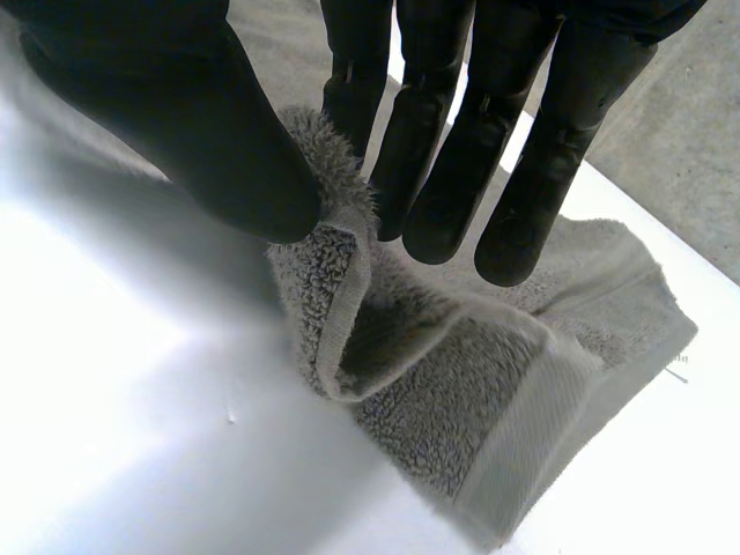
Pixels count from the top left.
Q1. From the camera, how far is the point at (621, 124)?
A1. roughly 603 millimetres

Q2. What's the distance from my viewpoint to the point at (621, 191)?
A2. roughly 609 millimetres

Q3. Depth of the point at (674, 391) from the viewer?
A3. roughly 375 millimetres

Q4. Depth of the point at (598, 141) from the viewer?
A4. roughly 627 millimetres

